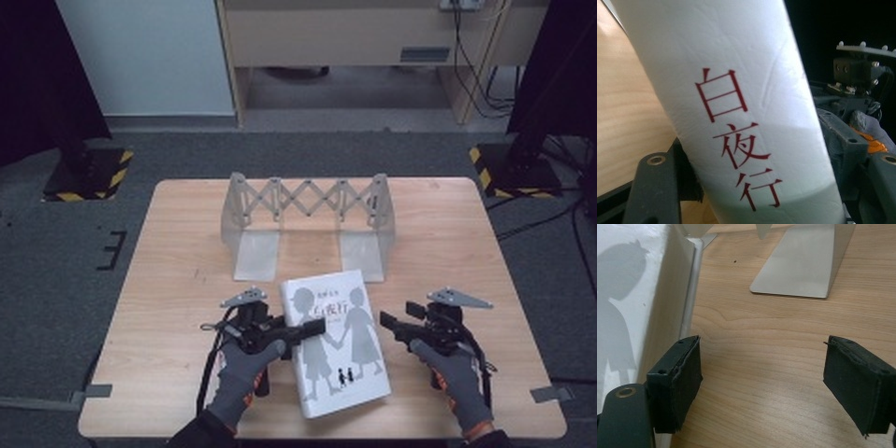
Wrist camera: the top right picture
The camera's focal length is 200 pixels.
Prompt: distance from camera to the book located at (738, 116)?
Response: 0.061 m.

Prompt: What's the depth to pixel (798, 152)?
Response: 0.064 m.

Prompt: If you measured straight from pixel (859, 177) to the book located at (738, 116) with a ruler, what would you get?
Response: 0.050 m.

